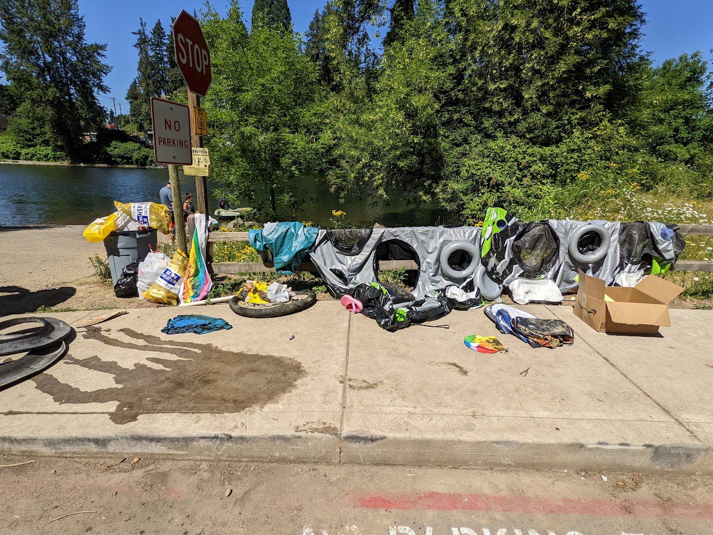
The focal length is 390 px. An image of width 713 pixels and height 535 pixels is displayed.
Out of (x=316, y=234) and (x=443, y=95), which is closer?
(x=316, y=234)

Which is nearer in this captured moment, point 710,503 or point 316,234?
point 710,503

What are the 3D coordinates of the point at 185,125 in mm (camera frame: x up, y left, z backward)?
(1960, 2367, -5353)

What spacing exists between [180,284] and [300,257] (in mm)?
1822

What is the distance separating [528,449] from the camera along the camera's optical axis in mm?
2731

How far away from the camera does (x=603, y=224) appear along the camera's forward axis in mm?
5730

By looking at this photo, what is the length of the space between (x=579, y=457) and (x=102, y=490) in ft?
10.6

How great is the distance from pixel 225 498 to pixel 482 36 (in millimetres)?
11527

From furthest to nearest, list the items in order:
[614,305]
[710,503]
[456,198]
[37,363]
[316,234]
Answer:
1. [456,198]
2. [316,234]
3. [614,305]
4. [37,363]
5. [710,503]

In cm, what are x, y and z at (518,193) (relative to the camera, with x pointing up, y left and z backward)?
(160, -349, -839)

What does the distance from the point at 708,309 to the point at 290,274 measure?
239 inches

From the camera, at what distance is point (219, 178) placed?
10.5 metres

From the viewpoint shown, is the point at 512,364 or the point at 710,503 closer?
the point at 710,503

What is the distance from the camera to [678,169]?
53.6 feet

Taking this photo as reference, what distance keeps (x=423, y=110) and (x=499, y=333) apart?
23.6ft

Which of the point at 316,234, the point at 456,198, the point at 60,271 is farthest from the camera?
the point at 456,198

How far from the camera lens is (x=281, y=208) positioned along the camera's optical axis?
51.2 ft

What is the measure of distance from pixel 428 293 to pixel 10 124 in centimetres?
8693

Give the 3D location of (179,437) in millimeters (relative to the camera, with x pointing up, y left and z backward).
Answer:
(-1210, 1259, -2771)

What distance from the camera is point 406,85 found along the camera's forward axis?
10399 millimetres

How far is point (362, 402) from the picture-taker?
3170 mm

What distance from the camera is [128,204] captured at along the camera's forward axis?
249 inches

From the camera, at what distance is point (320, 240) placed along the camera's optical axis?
18.4 feet
